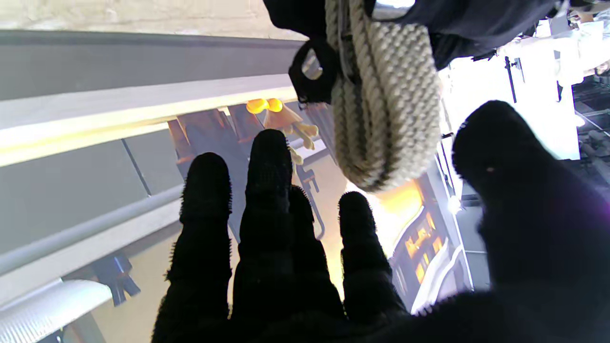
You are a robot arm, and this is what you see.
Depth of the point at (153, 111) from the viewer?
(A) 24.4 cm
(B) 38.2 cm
B
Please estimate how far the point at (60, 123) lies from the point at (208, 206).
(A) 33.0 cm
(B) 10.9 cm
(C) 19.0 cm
A
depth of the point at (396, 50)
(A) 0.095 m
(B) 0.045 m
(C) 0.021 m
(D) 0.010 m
A
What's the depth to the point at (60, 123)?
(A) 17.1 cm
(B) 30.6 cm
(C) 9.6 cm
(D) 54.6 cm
B
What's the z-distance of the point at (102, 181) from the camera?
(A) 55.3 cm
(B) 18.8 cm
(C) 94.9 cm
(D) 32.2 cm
D
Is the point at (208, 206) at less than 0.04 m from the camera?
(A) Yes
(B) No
B
